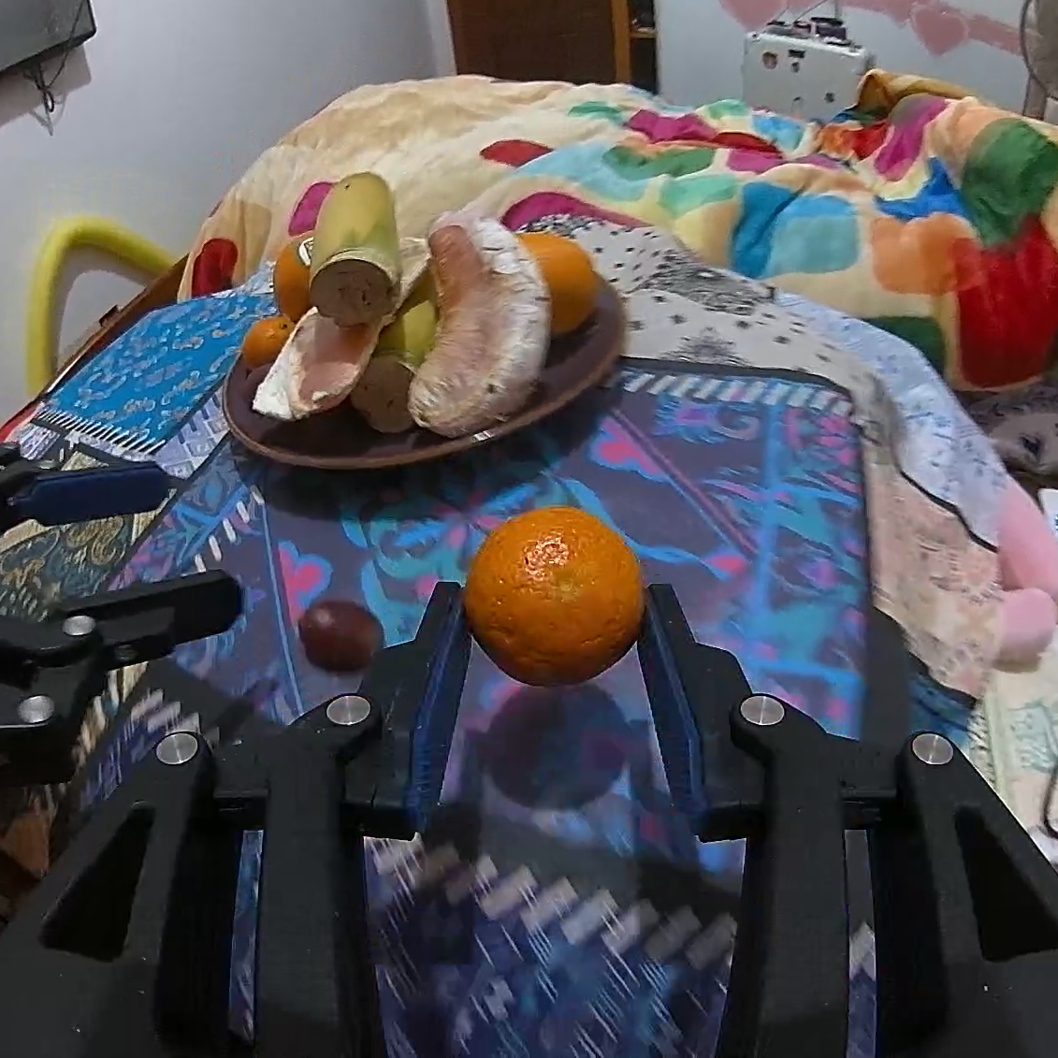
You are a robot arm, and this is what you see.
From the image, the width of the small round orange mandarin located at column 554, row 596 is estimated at 1.4 inches.
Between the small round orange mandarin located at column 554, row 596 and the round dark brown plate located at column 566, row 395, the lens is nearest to the small round orange mandarin.
